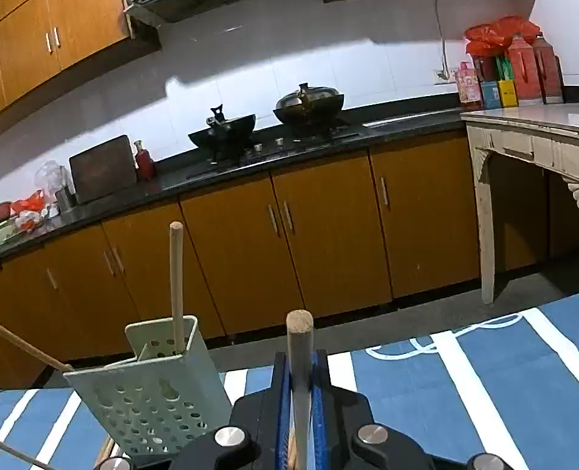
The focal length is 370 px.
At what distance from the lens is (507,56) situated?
4.824 ft

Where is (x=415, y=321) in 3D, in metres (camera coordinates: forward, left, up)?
(1.474, -0.528, -0.355)

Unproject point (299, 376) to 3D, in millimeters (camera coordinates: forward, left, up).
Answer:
(106, -3, -42)

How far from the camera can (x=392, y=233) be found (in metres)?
1.461

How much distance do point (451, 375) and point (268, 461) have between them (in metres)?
0.353

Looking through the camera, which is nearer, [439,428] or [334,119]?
[439,428]

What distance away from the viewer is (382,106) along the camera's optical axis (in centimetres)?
180.9

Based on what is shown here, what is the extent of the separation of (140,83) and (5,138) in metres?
1.089

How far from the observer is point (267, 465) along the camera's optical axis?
2.65 inches

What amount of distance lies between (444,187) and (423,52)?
85.5cm

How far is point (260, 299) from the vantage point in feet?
5.170

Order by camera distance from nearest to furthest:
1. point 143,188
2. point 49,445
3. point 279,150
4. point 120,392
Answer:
1. point 120,392
2. point 49,445
3. point 279,150
4. point 143,188

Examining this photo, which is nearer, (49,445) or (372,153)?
(49,445)

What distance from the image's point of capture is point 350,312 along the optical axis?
1.660 metres

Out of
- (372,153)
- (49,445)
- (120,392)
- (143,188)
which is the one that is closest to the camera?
(120,392)

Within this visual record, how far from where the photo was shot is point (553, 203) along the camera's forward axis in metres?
1.381

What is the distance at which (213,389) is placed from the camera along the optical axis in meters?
0.304

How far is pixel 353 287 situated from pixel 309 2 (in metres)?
1.455

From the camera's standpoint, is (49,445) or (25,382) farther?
(25,382)

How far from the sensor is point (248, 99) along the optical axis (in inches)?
72.28

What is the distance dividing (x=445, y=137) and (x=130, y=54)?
61.34 inches

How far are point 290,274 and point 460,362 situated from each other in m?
1.182

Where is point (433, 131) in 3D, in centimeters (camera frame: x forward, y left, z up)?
(131.4, -54.0, 40.1)
